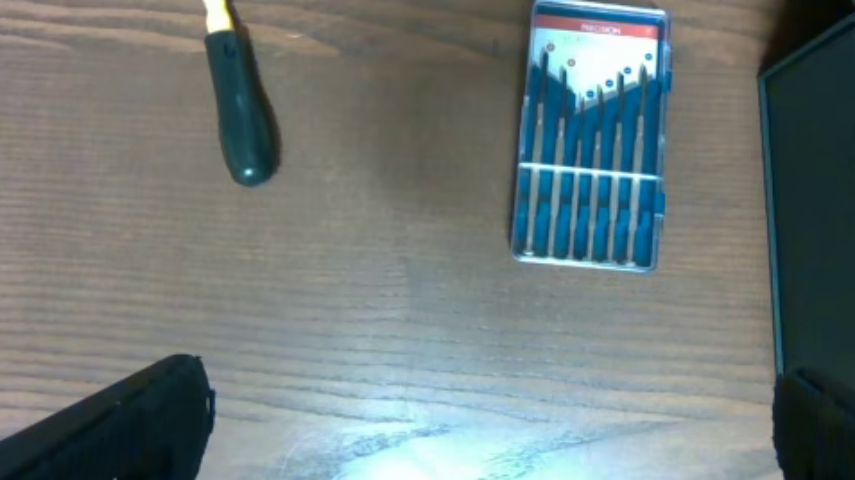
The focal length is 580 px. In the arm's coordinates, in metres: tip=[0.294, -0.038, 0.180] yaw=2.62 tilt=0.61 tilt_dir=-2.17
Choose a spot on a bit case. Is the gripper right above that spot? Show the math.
Bit case: at (597, 68)
Spot straight below the gripper: (471, 314)
Error right in the image ≈ 0.061 m
Error up in the image ≈ 0.123 m
Image right, in the arm's axes = (cos(yaw), sin(yaw)) = (cos(2.62), sin(2.62)) = (-0.867, 0.498)
Image up, in the arm's axes = (-sin(yaw), cos(yaw)) = (-0.498, -0.867)
Move = error right × image right + error up × image up = 0.061 × (-0.867, 0.498) + 0.123 × (-0.498, -0.867) = (-0.114, -0.076) m
New position = tip + move = (0.294, -0.038) + (-0.114, -0.076) = (0.180, -0.114) m
Distance to move = √((-0.114)² + (-0.076)²) = 0.137 m
Lined up (within 0.02 m)? 0.137 ≥ 0.02, so no
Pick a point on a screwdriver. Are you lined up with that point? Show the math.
Screwdriver: at (244, 111)
Spot straight below the gripper: (471, 314)
Error right in the image ≈ -0.110 m
Error up in the image ≈ 0.093 m
Image right, in the arm's axes = (cos(yaw), sin(yaw)) = (cos(2.62), sin(2.62)) = (-0.867, 0.498)
Image up, in the arm's axes = (-sin(yaw), cos(yaw)) = (-0.498, -0.867)
Move = error right × image right + error up × image up = -0.110 × (-0.867, 0.498) + 0.093 × (-0.498, -0.867) = (0.049, -0.135) m
New position = tip + move = (0.294, -0.038) + (0.049, -0.135) = (0.343, -0.173) m
Distance to move = √(0.049² + (-0.135)²) = 0.144 m
Lined up (within 0.02 m)? 0.144 ≥ 0.02, so no
